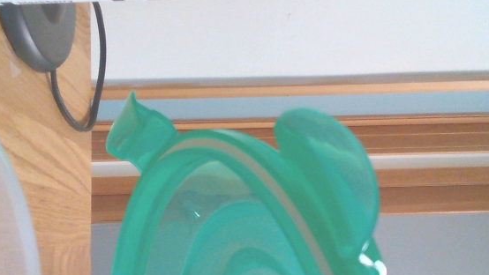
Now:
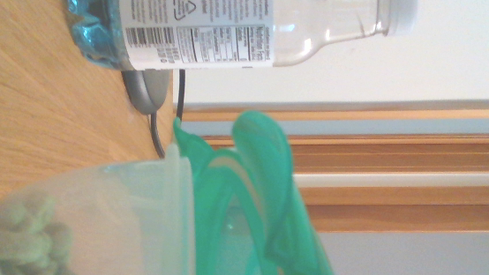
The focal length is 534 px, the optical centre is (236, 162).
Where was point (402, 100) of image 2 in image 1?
[347, 72]
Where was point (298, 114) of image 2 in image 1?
[243, 88]
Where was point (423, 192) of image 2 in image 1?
[382, 173]
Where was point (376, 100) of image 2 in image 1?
[321, 72]
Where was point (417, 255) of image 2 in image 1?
[377, 236]
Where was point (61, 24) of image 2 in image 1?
out of view
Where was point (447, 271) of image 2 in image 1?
[407, 251]
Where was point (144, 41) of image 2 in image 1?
out of view
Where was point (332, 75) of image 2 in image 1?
[273, 46]
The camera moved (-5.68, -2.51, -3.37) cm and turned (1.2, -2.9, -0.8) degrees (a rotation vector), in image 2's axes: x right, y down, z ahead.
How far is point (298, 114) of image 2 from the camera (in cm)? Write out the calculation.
Same point in image 1: (243, 88)
Lens distortion: small
Without the rotation = (243, 88) rotated by (-1.2, 2.9, 0.8) degrees = (271, 100)
Disparity in x = 271 − 298 = -27 px
Pixels from centre = 271 − 236 = 35 px
Depth = (focal length × move right − pixels from centre × move ahead) / disparity = (534 × (-5.68) − 35 × (-3.37)) / (-27) = (-3033.12 − (-117.95)) / (-27) = -2915.17 / (-27) = 108.0 cm
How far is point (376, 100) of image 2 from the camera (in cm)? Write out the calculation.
Same point in image 1: (321, 72)
Lens distortion: small
Without the rotation = (321, 72) rotated by (-1.2, 2.9, 0.8) degrees = (350, 84)
Disparity in x = 350 − 376 = -26 px
Pixels from centre = 350 − 236 = 114 px
Depth = (focal length × move right − pixels from centre × move ahead) / disparity = (534 × (-5.68) − 114 × (-3.37)) / (-26) = (-3033.12 − (-384.18)) / (-26) = -2648.94 / (-26) = 101.9 cm
